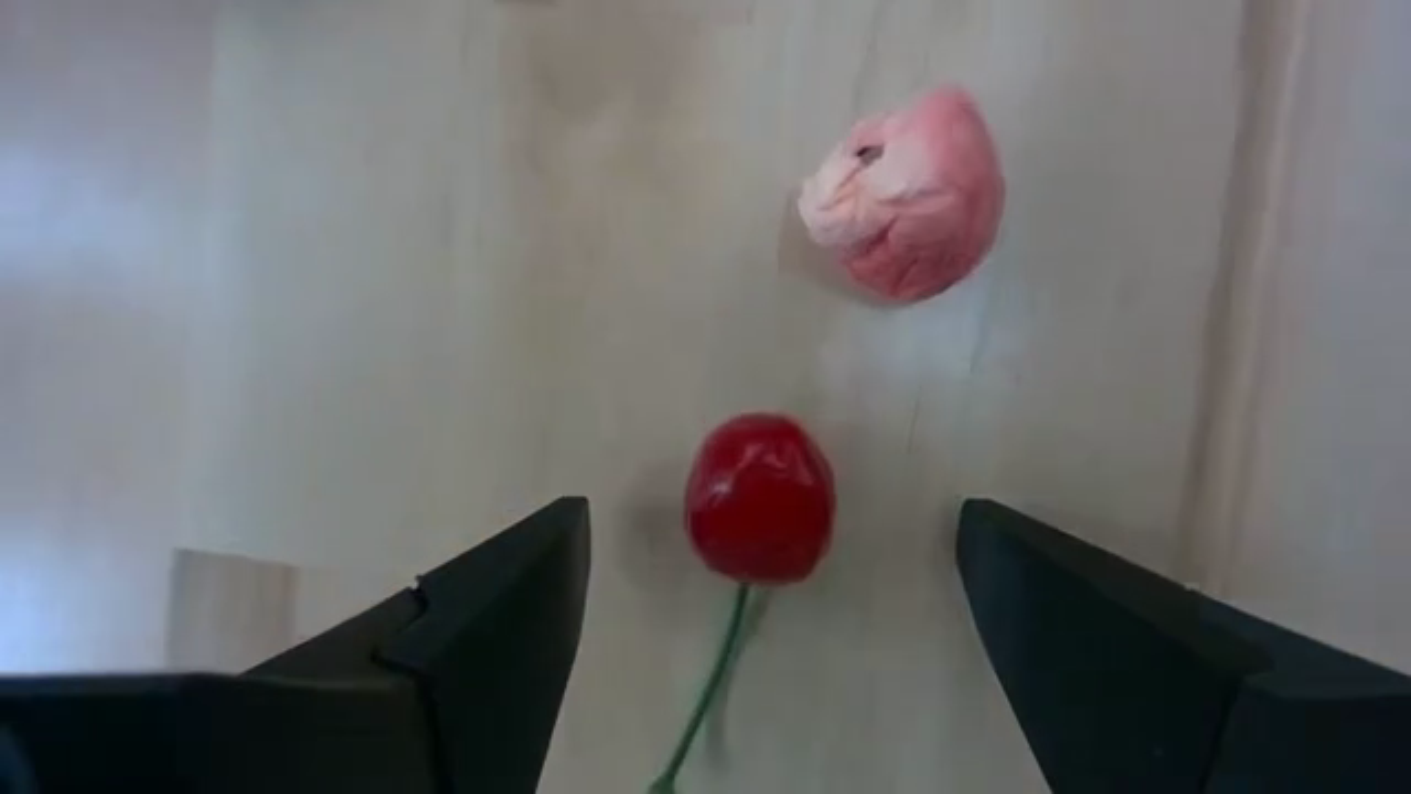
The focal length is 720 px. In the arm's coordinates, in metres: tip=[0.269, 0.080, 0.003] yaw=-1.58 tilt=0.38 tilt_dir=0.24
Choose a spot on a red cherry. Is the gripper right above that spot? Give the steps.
Red cherry: pixel (761, 497)
Going straight down, the gripper lands at: (777, 528)
Gap right in the image ≈ -0.001 m
Gap up in the image ≈ 0.006 m
Image right, in the arm's axes = (cos(yaw), sin(yaw)) = (cos(-1.58), sin(-1.58)) = (-0.009, -1.000)
Image up, in the arm's axes = (-sin(yaw), cos(yaw)) = (1.000, -0.009)
Move = gap right × image right + gap up × image up = -0.001 × (-0.009, -1.000) + 0.006 × (1.000, -0.009) = (0.006, 0.001) m
Goal = tip + move = (0.269, 0.080) + (0.006, 0.001) = (0.275, 0.081) m
Distance to move = √(0.006² + 0.001²) = 0.006 m
Lined up (within 0.02 m)? 0.006 < 0.02, so yes
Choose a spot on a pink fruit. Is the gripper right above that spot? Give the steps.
Pink fruit: pixel (907, 192)
Going straight down, the gripper lands at: (777, 528)
Gap right in the image ≈ 0.018 m
Gap up in the image ≈ 0.045 m
Image right, in the arm's axes = (cos(yaw), sin(yaw)) = (cos(-1.58), sin(-1.58)) = (-0.009, -1.000)
Image up, in the arm's axes = (-sin(yaw), cos(yaw)) = (1.000, -0.009)
Move = gap right × image right + gap up × image up = 0.018 × (-0.009, -1.000) + 0.045 × (1.000, -0.009) = (0.045, -0.018) m
Goal = tip + move = (0.269, 0.080) + (0.045, -0.018) = (0.314, 0.062) m
Distance to move = √(0.045² + (-0.018)²) = 0.048 m
Lined up (within 0.02 m)? 0.048 ≥ 0.02, so no
